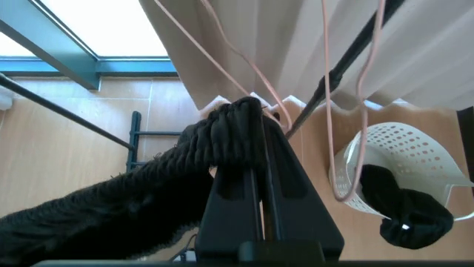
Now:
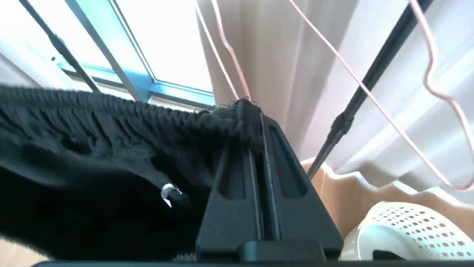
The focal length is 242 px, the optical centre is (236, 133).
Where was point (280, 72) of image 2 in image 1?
[243, 27]
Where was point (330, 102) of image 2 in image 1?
[300, 47]
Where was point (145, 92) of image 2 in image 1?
[92, 75]
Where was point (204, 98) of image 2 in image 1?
[161, 64]
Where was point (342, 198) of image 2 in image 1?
[321, 131]
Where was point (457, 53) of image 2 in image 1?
out of view
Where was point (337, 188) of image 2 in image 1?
[314, 123]
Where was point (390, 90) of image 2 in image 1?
[359, 23]
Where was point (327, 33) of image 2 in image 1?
out of view
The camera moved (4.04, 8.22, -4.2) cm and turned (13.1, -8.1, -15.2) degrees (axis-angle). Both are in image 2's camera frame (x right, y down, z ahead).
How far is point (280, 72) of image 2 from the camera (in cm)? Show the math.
In image 1: (243, 27)
Lens distortion: small
With the camera's turn undone = (243, 27) rotated by (-13.1, 8.1, 15.2) degrees = (295, 95)
Shift in y = 95 - 72 = 23 px
Pixels from centre = 95 - 133 = -38 px
Depth = (focal length * move down - pixels from centre * move ahead) / shift = (242 * 8.22 - (-38) * (-4.2)) / 23 = (1989.24 - 159.6) / 23 = 1829.64 / 23 = 79.5 cm
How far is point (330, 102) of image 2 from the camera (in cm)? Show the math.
In image 1: (300, 47)
Lens distortion: small
With the camera's turn undone = (300, 47) rotated by (-13.1, 8.1, 15.2) degrees = (348, 126)
Shift in y = 126 - 102 = 24 px
Pixels from centre = 126 - 133 = -7 px
Depth = (focal length * move down - pixels from centre * move ahead) / shift = (242 * 8.22 - (-7) * (-4.2)) / 24 = (1989.24 - 29.4) / 24 = 1959.84 / 24 = 81.7 cm
